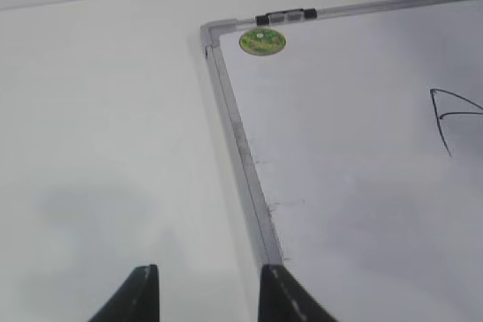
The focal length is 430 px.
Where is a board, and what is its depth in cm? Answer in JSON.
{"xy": [356, 123], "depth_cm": 45.9}
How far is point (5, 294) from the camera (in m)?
0.347
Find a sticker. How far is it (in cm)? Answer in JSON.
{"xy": [262, 41], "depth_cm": 55.4}
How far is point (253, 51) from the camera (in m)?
0.541
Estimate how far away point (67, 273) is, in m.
0.359
